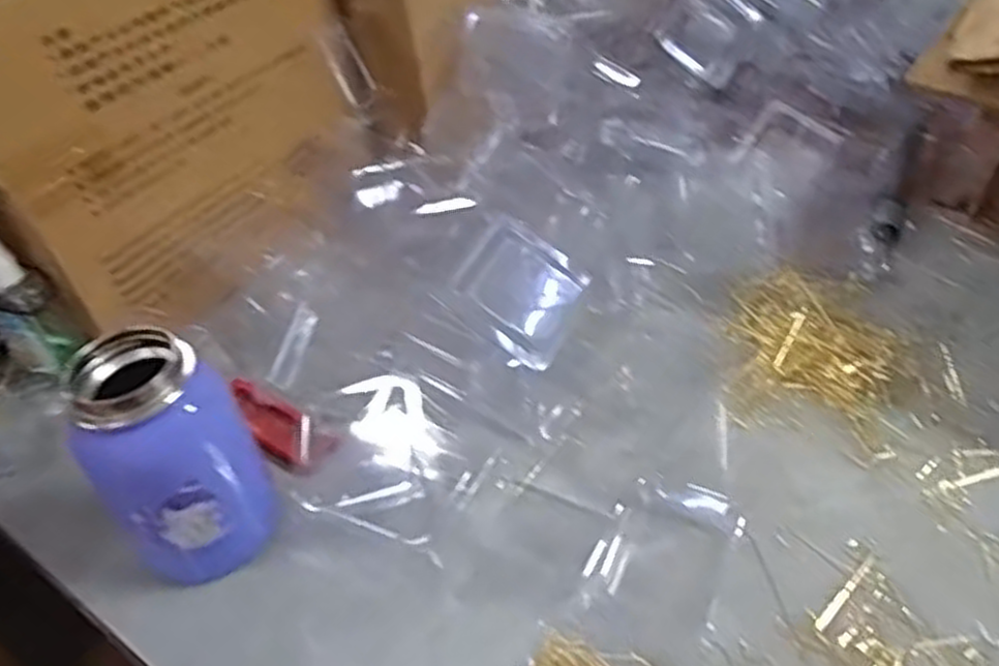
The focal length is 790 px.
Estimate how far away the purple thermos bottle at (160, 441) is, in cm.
41.9
